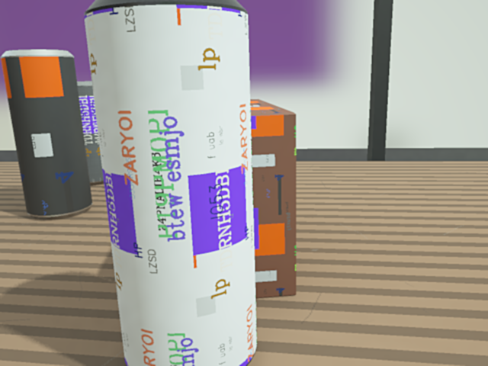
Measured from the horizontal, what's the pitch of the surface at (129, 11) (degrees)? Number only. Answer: 90
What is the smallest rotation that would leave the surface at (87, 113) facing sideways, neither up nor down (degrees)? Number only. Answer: 0
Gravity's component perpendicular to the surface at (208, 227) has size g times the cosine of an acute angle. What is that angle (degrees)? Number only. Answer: 90
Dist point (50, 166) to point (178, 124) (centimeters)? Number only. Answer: 25
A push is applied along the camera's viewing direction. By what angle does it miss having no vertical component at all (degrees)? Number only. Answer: 14
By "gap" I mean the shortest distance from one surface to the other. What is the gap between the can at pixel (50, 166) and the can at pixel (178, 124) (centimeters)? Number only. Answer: 19
